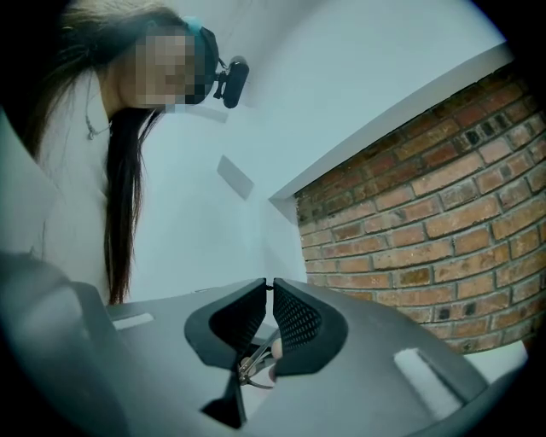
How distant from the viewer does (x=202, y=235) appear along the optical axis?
0.509 m

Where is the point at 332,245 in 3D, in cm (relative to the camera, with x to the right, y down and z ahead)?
(22.8, 11.1, 46.5)

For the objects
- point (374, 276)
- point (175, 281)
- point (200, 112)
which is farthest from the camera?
point (200, 112)

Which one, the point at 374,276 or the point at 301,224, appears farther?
the point at 301,224

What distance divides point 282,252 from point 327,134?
18.85 inches

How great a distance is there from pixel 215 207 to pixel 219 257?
0.225 meters

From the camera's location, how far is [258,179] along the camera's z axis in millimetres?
603

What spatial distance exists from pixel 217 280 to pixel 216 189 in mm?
418

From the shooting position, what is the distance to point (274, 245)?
554 millimetres

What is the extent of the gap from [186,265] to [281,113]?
76.8cm

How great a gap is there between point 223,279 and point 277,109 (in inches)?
31.84

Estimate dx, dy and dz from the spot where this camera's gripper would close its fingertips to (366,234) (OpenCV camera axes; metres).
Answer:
(0.309, 0.004, 0.256)

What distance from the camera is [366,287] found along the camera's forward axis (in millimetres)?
332

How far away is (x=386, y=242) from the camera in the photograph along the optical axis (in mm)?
307

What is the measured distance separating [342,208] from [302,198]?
0.223m

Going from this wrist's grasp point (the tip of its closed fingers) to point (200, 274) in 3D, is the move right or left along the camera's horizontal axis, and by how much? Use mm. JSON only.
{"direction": "left", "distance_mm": 286}

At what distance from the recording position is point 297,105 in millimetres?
403

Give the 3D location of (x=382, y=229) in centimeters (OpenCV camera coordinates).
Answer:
(33.1, 3.8, 32.0)

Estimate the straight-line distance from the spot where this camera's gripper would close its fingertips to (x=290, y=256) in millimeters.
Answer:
485

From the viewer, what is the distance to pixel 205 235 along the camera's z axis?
514 millimetres

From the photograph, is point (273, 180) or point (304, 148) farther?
point (273, 180)

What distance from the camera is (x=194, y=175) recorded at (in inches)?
22.55

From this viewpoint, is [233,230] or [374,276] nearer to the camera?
[374,276]

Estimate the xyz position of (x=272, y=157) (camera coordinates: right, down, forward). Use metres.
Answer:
(-0.003, -0.254, 0.523)

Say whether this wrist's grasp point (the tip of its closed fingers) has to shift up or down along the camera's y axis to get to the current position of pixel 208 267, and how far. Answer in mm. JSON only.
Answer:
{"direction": "down", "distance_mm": 157}

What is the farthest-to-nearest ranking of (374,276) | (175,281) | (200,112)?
(200,112), (175,281), (374,276)

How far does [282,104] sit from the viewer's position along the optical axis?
1.584 ft
